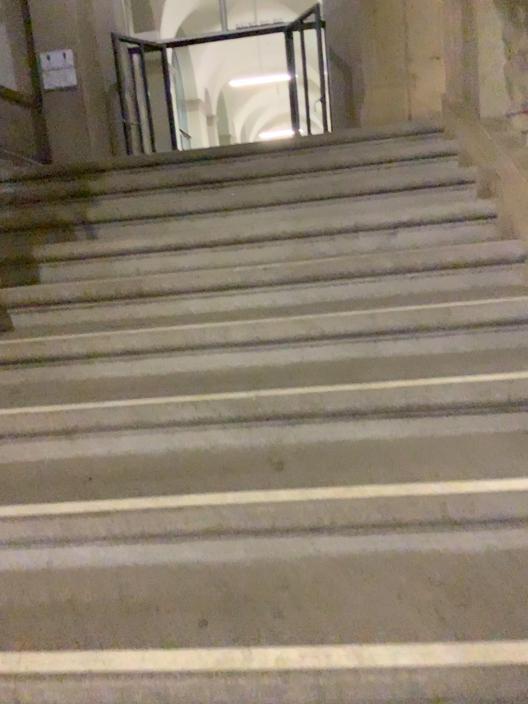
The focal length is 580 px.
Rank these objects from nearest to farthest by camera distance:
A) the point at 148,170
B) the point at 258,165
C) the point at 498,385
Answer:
the point at 498,385 → the point at 258,165 → the point at 148,170

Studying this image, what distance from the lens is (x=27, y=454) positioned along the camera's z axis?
164 centimetres

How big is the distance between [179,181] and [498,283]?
1763 millimetres

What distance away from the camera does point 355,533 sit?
4.31ft

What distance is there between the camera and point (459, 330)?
1.82 meters

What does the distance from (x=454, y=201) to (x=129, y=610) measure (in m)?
2.02

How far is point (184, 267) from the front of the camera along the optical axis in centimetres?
227

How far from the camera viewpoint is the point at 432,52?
3018mm

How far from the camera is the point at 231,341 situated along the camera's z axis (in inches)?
73.9

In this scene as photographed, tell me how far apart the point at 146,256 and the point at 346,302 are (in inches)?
35.2

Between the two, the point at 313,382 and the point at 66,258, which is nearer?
the point at 313,382

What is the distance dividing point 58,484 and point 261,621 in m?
0.67

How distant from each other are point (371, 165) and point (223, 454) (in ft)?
6.02

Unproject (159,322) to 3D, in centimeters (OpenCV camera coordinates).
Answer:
(-36, -8, 202)

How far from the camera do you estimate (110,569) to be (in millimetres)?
1348

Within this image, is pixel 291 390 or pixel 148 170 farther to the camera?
pixel 148 170

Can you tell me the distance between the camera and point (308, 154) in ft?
9.92

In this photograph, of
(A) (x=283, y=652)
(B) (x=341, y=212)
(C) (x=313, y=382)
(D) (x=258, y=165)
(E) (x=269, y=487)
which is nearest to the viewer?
(A) (x=283, y=652)

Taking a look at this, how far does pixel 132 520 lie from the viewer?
1365mm

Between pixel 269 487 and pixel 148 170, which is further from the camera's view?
pixel 148 170

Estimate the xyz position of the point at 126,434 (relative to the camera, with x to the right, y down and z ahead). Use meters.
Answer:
(-0.39, 0.26, 1.65)

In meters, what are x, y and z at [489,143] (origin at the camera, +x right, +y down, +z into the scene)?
(0.98, -0.87, 2.53)

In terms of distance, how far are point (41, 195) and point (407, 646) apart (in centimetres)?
301
